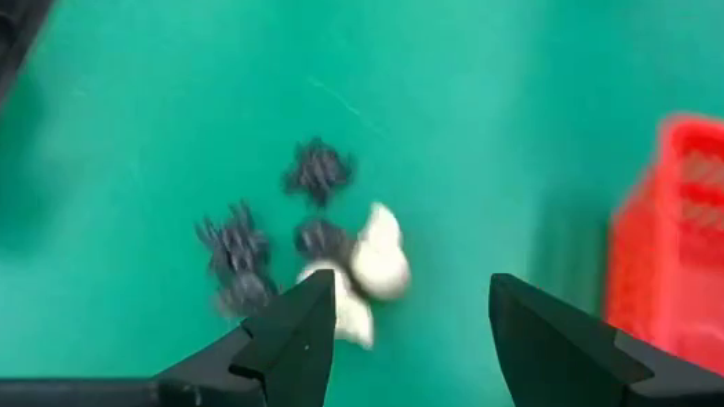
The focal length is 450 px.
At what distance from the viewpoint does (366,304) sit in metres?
0.175

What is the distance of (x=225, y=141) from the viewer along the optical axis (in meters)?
0.201

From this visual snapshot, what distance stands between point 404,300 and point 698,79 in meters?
0.179

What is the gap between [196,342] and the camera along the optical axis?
0.560ft

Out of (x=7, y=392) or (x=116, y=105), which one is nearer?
(x=7, y=392)

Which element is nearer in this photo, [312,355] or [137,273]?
[312,355]

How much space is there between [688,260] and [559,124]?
0.078 meters

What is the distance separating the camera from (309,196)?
19.1 cm

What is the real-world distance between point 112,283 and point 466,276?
0.467ft

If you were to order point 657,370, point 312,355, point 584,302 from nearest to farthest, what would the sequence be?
1. point 657,370
2. point 312,355
3. point 584,302

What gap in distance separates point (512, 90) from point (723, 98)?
101 millimetres

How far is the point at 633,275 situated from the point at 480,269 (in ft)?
0.179

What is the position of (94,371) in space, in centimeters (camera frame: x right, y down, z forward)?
(-10.1, 6.3, 16.8)

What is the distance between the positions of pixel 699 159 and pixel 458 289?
9.7cm

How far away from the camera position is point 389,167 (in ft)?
0.644

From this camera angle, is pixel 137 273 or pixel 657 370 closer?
pixel 657 370

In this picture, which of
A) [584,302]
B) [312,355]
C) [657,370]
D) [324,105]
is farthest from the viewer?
[324,105]

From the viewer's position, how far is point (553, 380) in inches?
2.85

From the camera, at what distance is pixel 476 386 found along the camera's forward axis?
0.164 metres

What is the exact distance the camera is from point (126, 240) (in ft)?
0.610

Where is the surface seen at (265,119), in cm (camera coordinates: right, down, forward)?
(-4.4, -3.8, 20.5)

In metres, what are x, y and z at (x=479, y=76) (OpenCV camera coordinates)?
(0.056, -0.060, 0.212)

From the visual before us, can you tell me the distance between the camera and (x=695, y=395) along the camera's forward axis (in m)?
0.045
